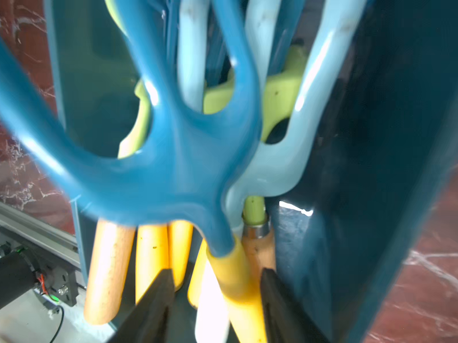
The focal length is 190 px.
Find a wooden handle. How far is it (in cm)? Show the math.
Pixel: (114, 236)
Endpoints: (89, 270), (126, 276)
Size in the image = sqrt((126 - 89)**2 + (276 - 270)**2) = 37 px
True size ~ 2.4 cm
Distance = focal length * true size / size in the image = 190 * 2.4 / 37 = 12.3 cm
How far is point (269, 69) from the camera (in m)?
0.09
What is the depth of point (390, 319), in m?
0.13
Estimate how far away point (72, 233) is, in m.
0.27
